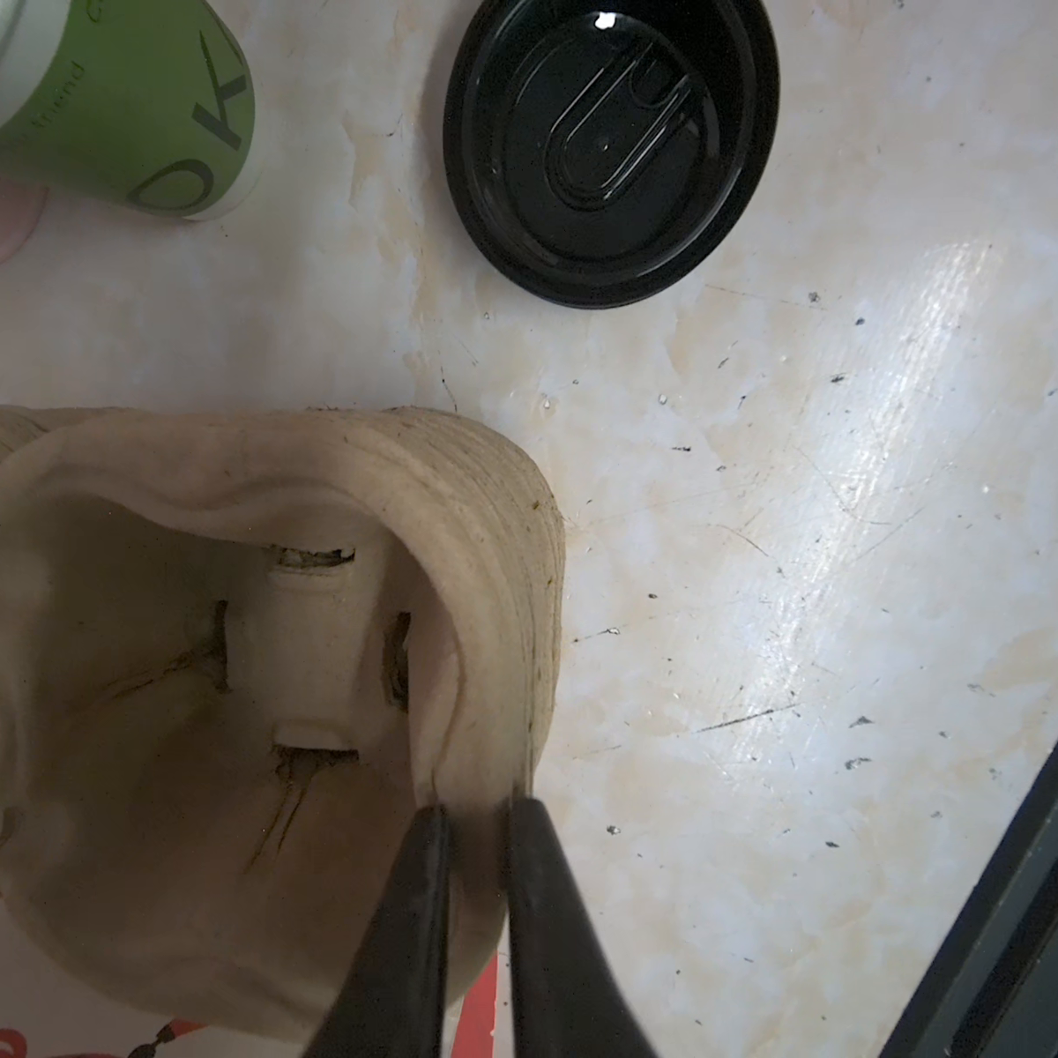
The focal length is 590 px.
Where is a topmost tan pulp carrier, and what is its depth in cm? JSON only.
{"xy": [93, 661], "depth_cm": 12.3}
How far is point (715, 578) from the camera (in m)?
0.208
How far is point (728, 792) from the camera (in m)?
0.219
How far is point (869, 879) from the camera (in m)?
0.214
